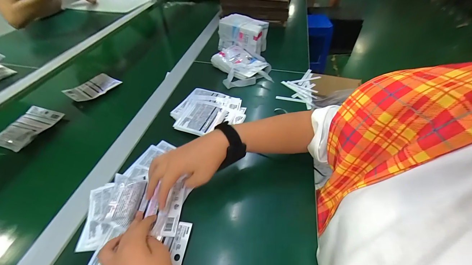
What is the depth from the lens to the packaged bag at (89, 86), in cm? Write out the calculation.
Edges: (61, 91), (122, 82)
Physical span across the line of sight ≈ 18.5 cm
Apparent span = √((122 - 61)² + (91 - 82)²) = 62 px
Focal length ≈ 200 px
Depth = focal length × physical span / apparent span = 200 × 18.5 / 62 = 59.7 cm
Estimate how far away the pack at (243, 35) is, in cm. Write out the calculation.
Edges: (218, 33), (267, 33)
Physical span across the line of sight ≈ 17.8 cm
Apparent span = 267 - 218 = 49 px
Depth = focal length × physical span / apparent span = 200 × 17.8 / 49 = 72.7 cm
